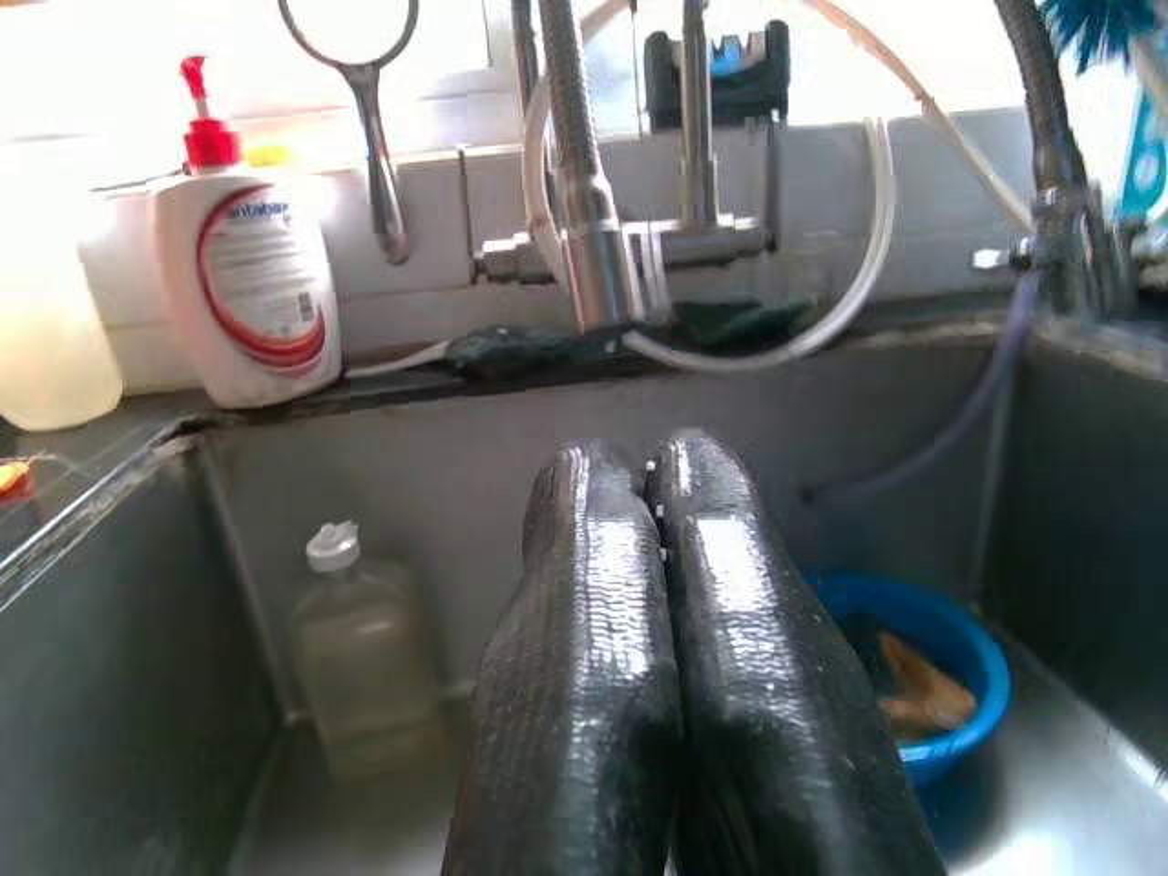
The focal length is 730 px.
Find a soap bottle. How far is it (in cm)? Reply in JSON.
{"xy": [358, 628], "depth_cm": 43.0}
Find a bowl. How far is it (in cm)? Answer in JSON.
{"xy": [931, 621], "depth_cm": 46.8}
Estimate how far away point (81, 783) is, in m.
0.30
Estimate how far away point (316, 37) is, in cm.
43.0
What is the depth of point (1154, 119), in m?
0.42
